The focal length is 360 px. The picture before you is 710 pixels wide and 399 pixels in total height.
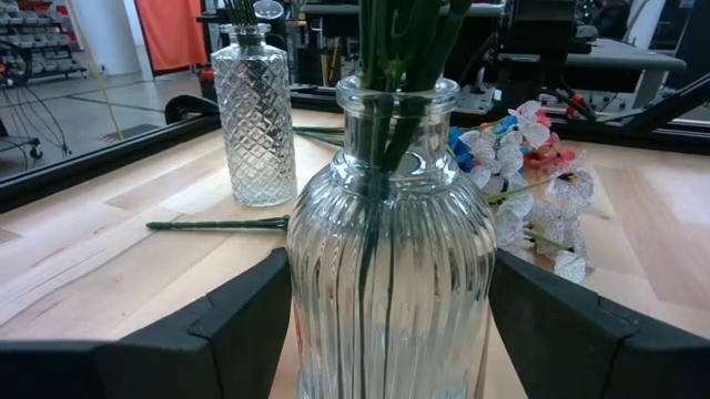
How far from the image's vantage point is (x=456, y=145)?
24.6 cm

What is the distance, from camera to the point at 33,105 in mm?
3490

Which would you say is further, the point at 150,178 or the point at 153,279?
the point at 150,178

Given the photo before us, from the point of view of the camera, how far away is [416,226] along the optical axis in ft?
0.286

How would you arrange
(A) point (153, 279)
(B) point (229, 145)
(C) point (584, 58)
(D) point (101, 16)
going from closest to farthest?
(A) point (153, 279), (B) point (229, 145), (C) point (584, 58), (D) point (101, 16)

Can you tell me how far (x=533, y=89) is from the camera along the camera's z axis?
448mm

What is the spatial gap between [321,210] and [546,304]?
0.183 feet

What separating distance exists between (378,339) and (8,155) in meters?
3.472

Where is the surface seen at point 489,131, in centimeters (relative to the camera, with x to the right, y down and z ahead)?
(9.0, -4.9, 24.6)

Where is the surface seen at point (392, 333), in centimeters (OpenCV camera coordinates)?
(0.9, 3.4, 9.4)

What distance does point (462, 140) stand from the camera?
0.240 meters

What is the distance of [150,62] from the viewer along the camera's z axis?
15.823 feet

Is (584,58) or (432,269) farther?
(584,58)

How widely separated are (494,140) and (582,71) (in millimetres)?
600

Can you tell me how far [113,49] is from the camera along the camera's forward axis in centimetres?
472.3

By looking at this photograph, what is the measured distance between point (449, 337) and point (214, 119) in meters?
0.443

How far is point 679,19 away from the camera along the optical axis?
12.148ft
